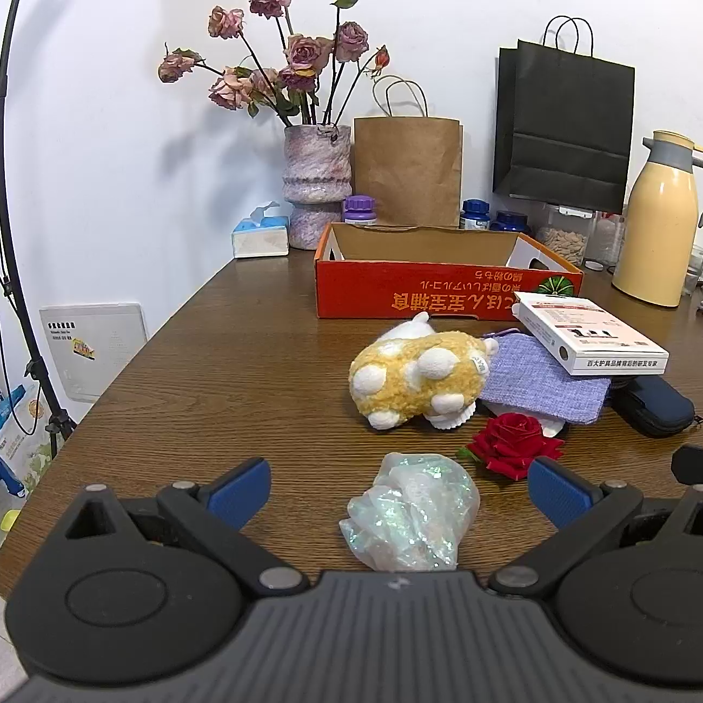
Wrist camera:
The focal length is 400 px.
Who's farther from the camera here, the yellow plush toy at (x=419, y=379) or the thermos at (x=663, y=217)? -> It would be the thermos.
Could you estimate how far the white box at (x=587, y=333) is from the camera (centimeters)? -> 30.7 centimeters.
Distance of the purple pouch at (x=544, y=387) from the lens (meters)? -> Depth: 0.290 meters.
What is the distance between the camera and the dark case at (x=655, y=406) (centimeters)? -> Around 29.5 centimeters.
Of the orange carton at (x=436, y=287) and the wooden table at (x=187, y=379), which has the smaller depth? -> The wooden table, it seems.
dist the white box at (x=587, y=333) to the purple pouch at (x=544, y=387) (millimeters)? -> Looks like 65 millimeters.
